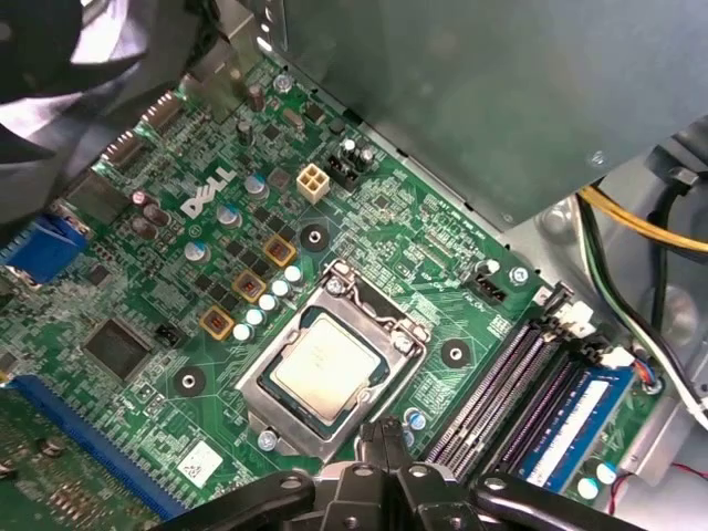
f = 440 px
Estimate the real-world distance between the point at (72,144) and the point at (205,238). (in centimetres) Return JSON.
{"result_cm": 6.2}

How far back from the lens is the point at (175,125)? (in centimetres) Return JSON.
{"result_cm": 18.7}

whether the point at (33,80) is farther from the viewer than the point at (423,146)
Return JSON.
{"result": false}

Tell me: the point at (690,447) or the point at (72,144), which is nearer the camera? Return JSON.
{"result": "point at (72,144)"}

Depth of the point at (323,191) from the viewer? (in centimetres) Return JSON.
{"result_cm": 18.2}

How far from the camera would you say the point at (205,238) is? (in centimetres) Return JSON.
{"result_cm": 18.0}

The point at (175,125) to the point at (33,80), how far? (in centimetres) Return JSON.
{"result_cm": 9.2}

